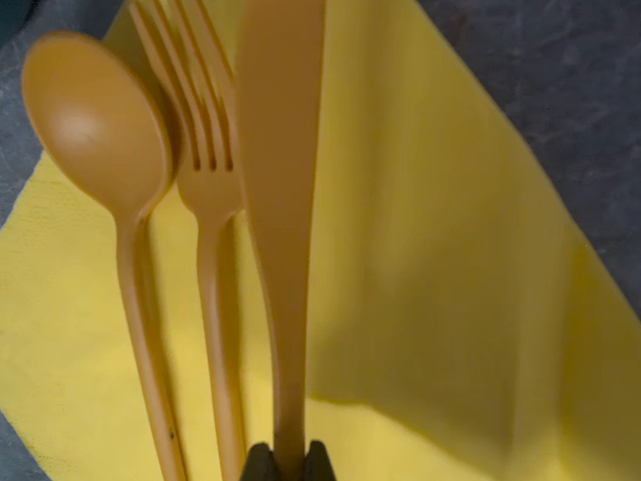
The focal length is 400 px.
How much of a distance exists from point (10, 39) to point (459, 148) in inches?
4.76

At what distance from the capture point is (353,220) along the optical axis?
95 mm

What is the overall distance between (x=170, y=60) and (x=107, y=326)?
3.36 inches

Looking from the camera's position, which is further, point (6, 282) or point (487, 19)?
point (6, 282)

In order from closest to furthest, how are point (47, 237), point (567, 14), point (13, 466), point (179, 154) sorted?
1. point (567, 14)
2. point (179, 154)
3. point (47, 237)
4. point (13, 466)

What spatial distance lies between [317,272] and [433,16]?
0.191 ft

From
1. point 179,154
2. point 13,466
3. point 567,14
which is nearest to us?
point 567,14

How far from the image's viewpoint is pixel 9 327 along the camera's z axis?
0.14 m

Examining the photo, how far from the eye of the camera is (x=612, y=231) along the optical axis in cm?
8.4

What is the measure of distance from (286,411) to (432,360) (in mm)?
38

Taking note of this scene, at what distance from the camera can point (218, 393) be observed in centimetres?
11.5

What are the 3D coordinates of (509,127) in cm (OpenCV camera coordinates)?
(3.7, -2.1, 8.2)

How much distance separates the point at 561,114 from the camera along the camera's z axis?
8.1 cm

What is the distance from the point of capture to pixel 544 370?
91 millimetres

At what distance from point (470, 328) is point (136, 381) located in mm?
109

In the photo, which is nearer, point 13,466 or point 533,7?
point 533,7

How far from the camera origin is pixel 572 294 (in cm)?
8.6

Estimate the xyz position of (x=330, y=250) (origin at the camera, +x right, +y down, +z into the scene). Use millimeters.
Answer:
(2, 2, 99)

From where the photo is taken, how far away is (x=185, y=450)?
0.13 m

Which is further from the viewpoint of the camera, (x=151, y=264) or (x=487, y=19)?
(x=151, y=264)

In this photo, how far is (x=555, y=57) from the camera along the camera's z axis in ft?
0.26

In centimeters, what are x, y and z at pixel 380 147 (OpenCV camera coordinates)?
(1.3, -1.9, 8.9)

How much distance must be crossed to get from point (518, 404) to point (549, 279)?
0.03 meters
